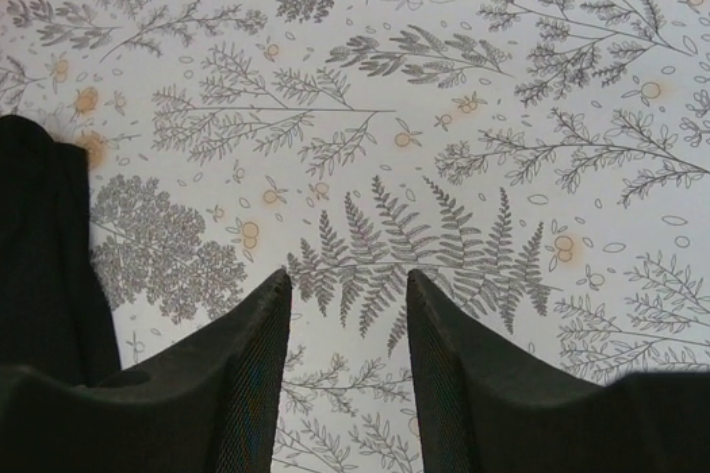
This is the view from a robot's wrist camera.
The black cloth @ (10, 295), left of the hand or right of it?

Left

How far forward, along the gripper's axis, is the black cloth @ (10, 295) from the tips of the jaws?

9.8 cm

